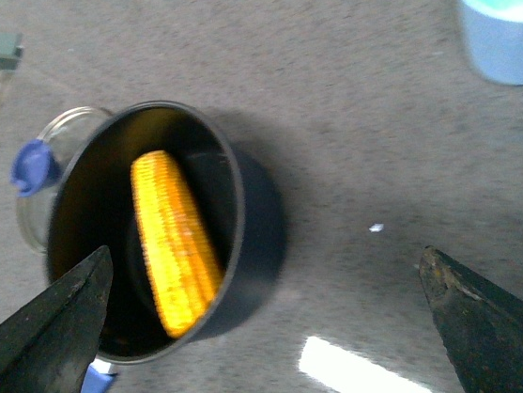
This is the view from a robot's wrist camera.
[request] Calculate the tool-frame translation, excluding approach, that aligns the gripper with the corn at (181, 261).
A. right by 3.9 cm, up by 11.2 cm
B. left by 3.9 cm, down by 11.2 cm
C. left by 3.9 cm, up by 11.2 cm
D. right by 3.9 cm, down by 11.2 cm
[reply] B. left by 3.9 cm, down by 11.2 cm
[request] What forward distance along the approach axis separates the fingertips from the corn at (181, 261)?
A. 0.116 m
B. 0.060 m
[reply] A. 0.116 m
